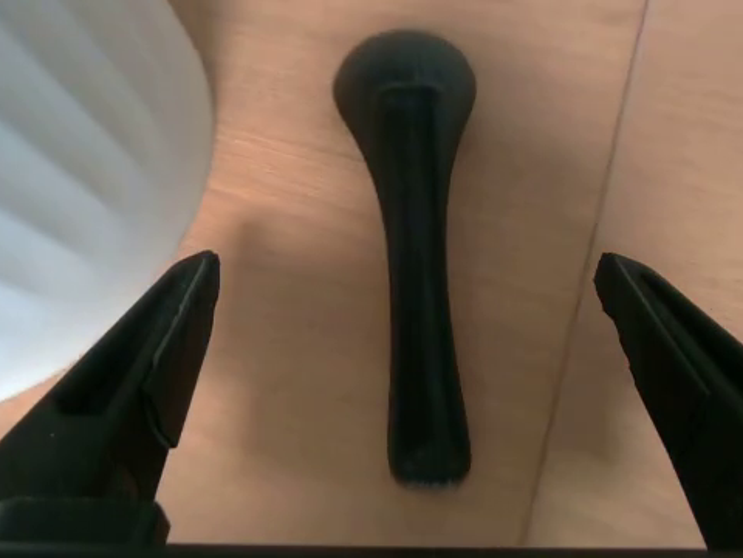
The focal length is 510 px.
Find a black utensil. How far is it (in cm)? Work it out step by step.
Location: (407, 247)
Endpoints: (396, 31), (462, 477)
Span in pixels = √((462 − 396)² + (477 − 31)²) = 451 px
Actual span ≈ 14.2 cm
Distance from the camera = focal length × actual span / span in pixels = 510 × 14.2 / 451 = 16.1 cm
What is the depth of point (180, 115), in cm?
16.0
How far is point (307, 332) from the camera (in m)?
0.155
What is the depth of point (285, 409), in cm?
14.8
